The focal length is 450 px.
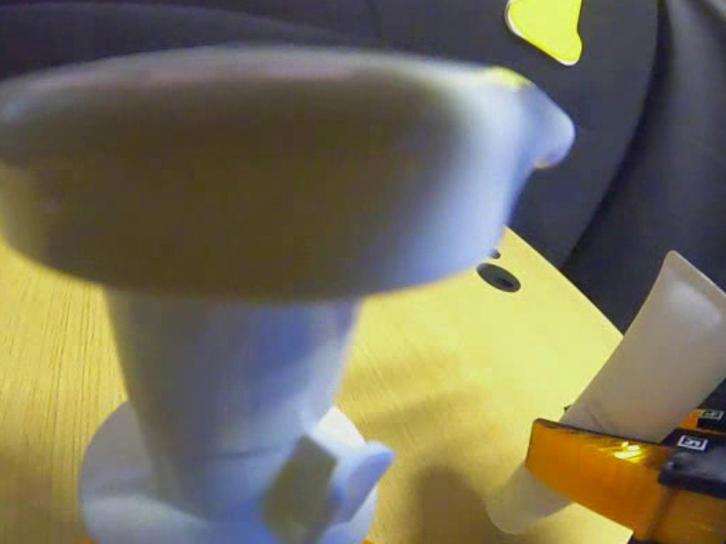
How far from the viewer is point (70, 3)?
0.697 ft

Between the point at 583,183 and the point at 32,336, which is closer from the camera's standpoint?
the point at 32,336

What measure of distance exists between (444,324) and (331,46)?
300 millimetres

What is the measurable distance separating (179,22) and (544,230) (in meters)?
0.60

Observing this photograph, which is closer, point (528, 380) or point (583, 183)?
point (528, 380)

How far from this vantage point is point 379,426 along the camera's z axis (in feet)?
0.97

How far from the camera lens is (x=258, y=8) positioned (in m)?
0.29

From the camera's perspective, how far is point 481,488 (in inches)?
10.74

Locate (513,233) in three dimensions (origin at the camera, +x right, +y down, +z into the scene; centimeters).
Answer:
(23.7, -7.1, 66.6)

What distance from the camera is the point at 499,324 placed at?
453mm

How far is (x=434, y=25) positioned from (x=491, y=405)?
15.05 inches

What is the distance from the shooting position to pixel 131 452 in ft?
0.23

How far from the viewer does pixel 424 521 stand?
0.782 feet

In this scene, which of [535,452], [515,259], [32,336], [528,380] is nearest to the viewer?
[535,452]

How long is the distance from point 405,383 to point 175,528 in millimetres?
290

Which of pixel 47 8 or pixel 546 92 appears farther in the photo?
pixel 546 92

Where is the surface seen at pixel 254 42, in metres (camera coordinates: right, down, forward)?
(-0.071, -0.212, 0.307)

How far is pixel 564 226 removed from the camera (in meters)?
0.69

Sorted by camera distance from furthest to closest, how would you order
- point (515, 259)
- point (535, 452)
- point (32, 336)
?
1. point (515, 259)
2. point (32, 336)
3. point (535, 452)

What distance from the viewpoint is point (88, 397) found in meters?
0.23

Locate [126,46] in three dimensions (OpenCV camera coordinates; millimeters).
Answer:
(-158, -202, 261)

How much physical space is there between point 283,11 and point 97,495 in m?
0.37

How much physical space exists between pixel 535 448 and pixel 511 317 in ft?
0.98
